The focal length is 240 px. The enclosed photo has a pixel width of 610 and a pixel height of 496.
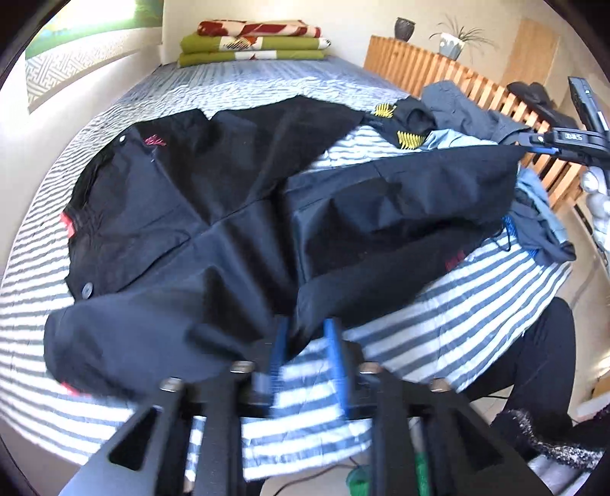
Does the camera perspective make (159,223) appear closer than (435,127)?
Yes

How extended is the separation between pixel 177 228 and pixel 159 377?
0.14m

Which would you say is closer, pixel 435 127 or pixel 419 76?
pixel 435 127

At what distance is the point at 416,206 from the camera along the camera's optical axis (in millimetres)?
200

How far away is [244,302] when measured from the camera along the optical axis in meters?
0.17

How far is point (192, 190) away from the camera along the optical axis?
22.7cm

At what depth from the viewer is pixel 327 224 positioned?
0.649 feet

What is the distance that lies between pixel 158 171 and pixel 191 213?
0.09 metres

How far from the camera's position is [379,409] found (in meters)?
0.05

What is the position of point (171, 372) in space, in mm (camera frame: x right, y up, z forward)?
(-90, -77, 125)

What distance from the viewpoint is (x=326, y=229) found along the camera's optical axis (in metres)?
0.20

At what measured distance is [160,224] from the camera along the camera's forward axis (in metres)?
0.20

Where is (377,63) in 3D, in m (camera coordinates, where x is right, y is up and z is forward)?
(0.452, 1.225, 1.043)

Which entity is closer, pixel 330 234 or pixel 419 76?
pixel 330 234

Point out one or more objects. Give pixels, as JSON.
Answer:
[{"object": "black pants", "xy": [214, 214]}, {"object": "striped bedspread", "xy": [477, 305]}]

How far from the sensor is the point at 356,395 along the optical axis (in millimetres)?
62

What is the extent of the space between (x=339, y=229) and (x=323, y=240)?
21mm

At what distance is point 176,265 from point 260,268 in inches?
3.09
